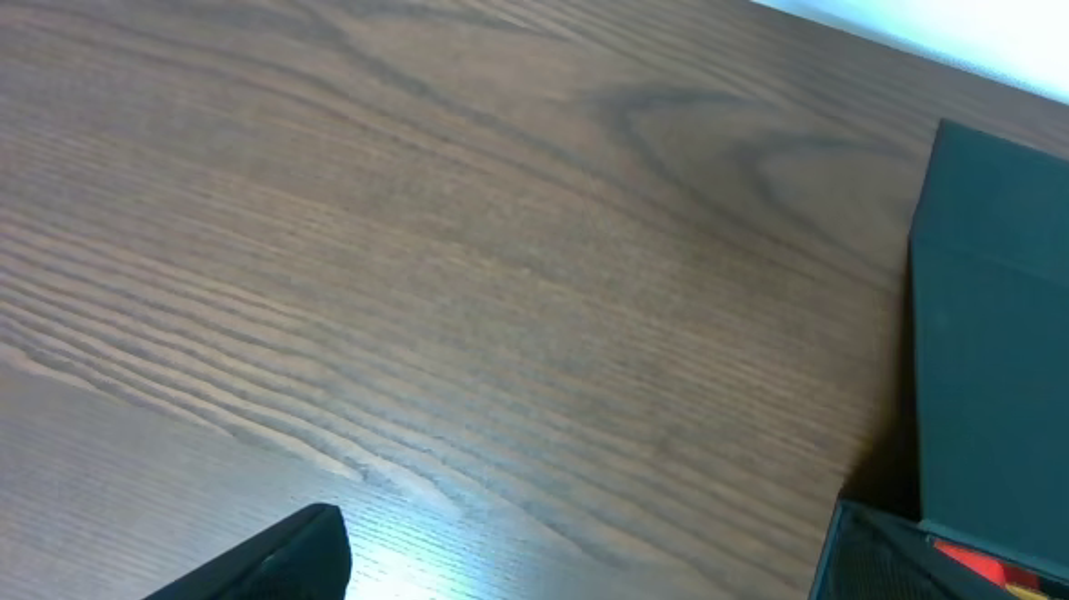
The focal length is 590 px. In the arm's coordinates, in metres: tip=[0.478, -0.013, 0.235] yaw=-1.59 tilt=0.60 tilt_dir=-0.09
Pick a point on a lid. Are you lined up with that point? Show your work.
Lid: at (1037, 239)
Where the gripper would land if it went straight down: (561, 447)
Gap right in the image: about 0.289 m
Gap up in the image: about 0.129 m
Image right, in the arm's axes = (cos(yaw), sin(yaw)) = (cos(-1.59), sin(-1.59)) = (-0.019, -1.000)
Image up, in the arm's axes = (-sin(yaw), cos(yaw)) = (1.000, -0.019)
Move = gap right * image right + gap up * image up = 0.289 * (-0.019, -1.000) + 0.129 * (1.000, -0.019) = (0.124, -0.291) m
Target = tip + move = (0.478, -0.013) + (0.124, -0.291) = (0.602, -0.304) m
Distance to move = sqrt(0.124^2 + (-0.291)^2) = 0.316 m
Lined up (within 0.02 m)? 0.316 >= 0.02, so no
